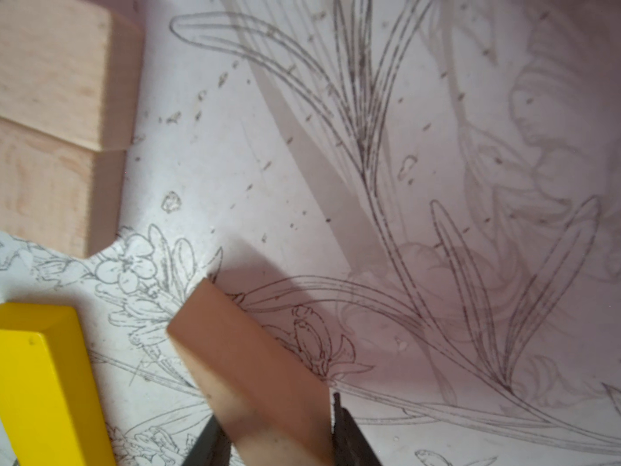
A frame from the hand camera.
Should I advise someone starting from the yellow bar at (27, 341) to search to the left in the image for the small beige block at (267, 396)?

No.

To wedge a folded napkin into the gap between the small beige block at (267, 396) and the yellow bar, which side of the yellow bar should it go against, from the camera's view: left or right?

Right.

